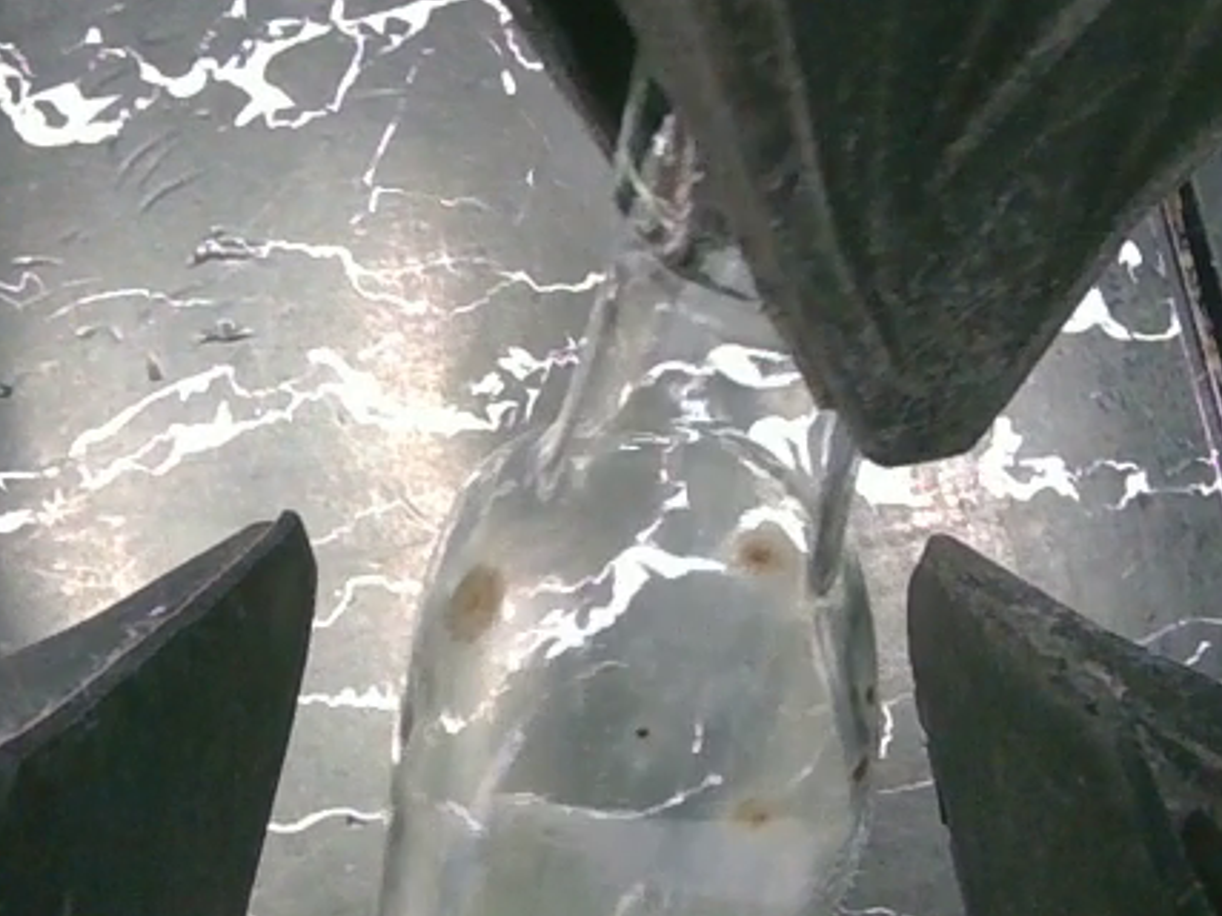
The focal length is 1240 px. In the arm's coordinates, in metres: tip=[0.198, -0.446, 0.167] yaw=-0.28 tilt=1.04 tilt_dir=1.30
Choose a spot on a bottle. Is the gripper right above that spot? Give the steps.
Bottle: at (636, 714)
Where the gripper would land: (598, 551)
Error right in the picture ≈ 0.005 m
Error up in the picture ≈ -0.017 m
Picture right, in the arm's axes = (cos(yaw), sin(yaw)) = (cos(-0.28), sin(-0.28)) = (0.961, -0.276)
Picture up, in the arm's axes = (-sin(yaw), cos(yaw)) = (0.276, 0.961)
Move = error right × picture right + error up × picture up = 0.005 × (0.961, -0.276) + (-0.017) × (0.276, 0.961) = (0.000, -0.018) m
New position = tip + move = (0.198, -0.446) + (0.000, -0.018) = (0.198, -0.464) m
Distance to move = √(0.000² + (-0.018)²) = 0.018 m
Lined up (within 0.02 m)? 0.018 < 0.02, so yes
